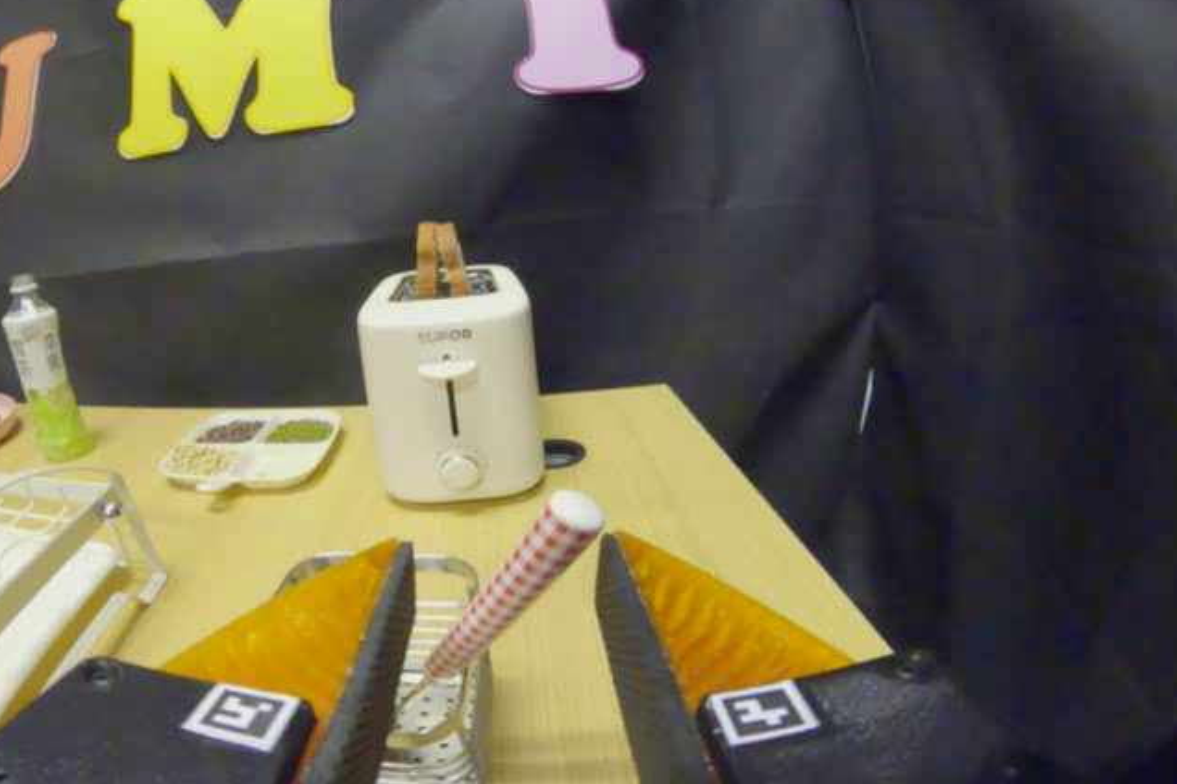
depth of the small bottle at (26,322): 44.8 centimeters
the white toaster at (446,346)_width: 11.7 centimeters
Euclidean distance the white toaster at (446,346) to the small bottle at (26,322): 44.5 centimeters
